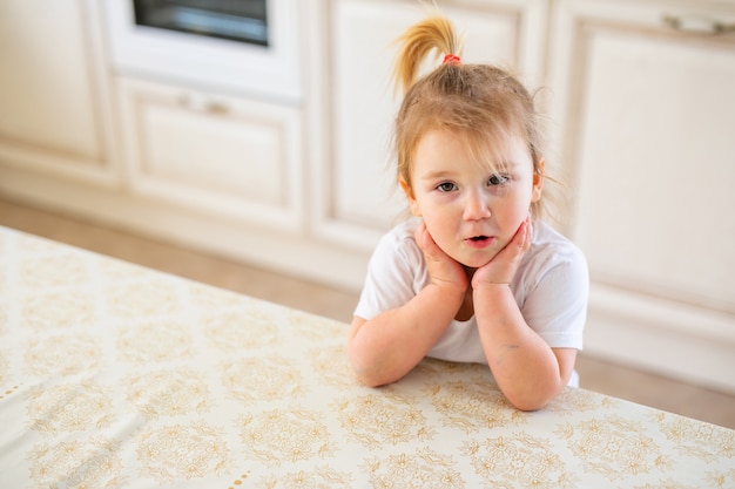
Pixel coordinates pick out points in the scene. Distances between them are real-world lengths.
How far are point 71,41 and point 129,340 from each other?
167cm

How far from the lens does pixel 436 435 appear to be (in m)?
0.91

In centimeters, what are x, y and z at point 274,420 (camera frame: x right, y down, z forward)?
(-10, 19, 94)

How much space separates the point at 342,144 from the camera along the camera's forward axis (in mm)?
2234

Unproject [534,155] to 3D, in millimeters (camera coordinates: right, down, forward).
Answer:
(186, -99, 978)

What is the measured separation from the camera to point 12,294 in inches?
45.8

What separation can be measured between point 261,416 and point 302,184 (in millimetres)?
1418

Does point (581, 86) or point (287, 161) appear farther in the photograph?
point (287, 161)

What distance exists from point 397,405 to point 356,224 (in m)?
1.37

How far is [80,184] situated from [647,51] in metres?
1.77

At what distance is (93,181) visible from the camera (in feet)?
8.65

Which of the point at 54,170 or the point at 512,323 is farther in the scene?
the point at 54,170

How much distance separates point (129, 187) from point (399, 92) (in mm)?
1023

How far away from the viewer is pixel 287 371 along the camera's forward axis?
102 centimetres

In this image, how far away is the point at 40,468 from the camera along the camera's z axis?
0.87 m

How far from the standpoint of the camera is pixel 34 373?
101 centimetres

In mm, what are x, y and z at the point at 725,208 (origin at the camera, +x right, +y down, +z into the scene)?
(736, -75, 1811)

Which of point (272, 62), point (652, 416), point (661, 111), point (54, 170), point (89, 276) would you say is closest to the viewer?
point (652, 416)

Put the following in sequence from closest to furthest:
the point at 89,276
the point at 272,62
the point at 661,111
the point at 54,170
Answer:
1. the point at 89,276
2. the point at 661,111
3. the point at 272,62
4. the point at 54,170

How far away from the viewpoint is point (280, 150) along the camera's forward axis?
2.31 meters

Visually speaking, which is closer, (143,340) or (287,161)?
(143,340)

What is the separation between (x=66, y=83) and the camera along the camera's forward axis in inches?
101

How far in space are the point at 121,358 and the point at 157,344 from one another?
0.16ft
